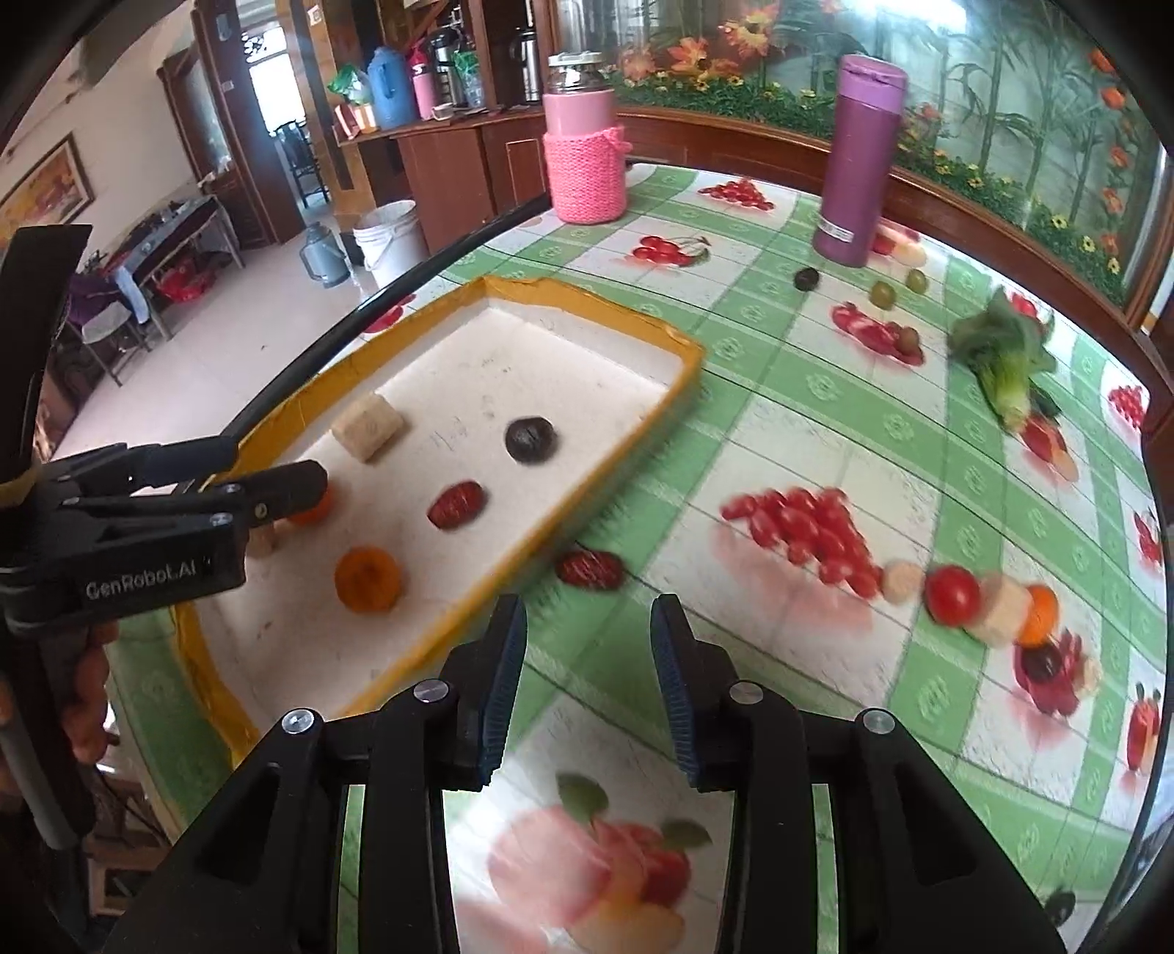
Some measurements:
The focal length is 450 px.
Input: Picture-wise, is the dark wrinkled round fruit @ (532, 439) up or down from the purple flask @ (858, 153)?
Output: down
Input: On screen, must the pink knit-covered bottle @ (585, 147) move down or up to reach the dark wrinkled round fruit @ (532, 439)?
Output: down
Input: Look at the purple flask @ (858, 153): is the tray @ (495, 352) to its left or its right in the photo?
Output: left
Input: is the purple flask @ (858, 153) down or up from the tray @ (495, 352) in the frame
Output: up
